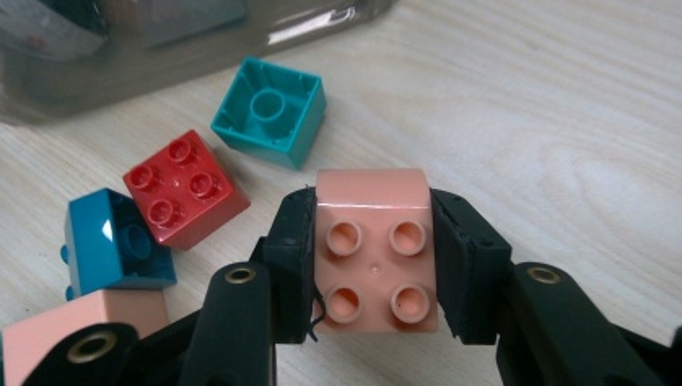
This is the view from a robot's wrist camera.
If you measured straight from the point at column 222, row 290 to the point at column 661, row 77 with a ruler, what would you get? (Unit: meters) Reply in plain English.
Between the point at column 222, row 290 and the point at column 661, row 77, the distance is 0.183 m.
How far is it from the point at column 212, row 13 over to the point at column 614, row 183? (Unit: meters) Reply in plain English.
distance from the point at column 212, row 13 to the point at column 614, row 183 is roughly 0.187 m
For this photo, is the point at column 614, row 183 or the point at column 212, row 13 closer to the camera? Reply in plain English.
Of the point at column 614, row 183 and the point at column 212, row 13, nearest the camera position is the point at column 614, row 183.
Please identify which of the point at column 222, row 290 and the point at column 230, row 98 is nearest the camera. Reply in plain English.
Out of the point at column 222, row 290 and the point at column 230, row 98, closest to the camera is the point at column 222, row 290.
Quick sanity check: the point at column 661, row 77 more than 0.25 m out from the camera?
no
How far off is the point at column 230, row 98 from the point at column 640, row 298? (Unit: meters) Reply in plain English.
The segment joining the point at column 640, row 298 and the point at column 230, row 98 has a length of 0.161 m.
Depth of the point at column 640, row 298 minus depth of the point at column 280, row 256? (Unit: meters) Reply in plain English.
The distance from the camera to the point at column 640, row 298 exceeds that to the point at column 280, row 256 by 0.047 m.
